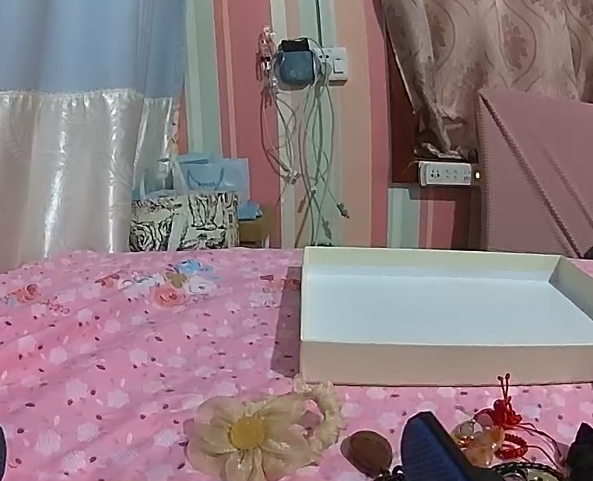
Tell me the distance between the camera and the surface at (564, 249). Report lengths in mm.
Looking through the camera, the surface at (564, 249) is about 1150 millimeters away.
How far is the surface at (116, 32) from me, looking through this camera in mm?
The depth at the surface at (116, 32) is 675 millimeters.
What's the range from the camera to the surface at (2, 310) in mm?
The depth at the surface at (2, 310) is 409 millimeters.
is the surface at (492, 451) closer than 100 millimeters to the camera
no
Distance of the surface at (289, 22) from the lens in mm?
The estimated depth of the surface at (289, 22) from the camera is 1173 millimeters.
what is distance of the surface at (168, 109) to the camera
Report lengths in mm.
The photo places the surface at (168, 109) at a depth of 1206 millimeters.
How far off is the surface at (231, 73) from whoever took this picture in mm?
The depth of the surface at (231, 73) is 1205 millimeters.
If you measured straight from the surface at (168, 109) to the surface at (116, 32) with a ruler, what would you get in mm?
The distance of the surface at (168, 109) from the surface at (116, 32) is about 535 millimeters.
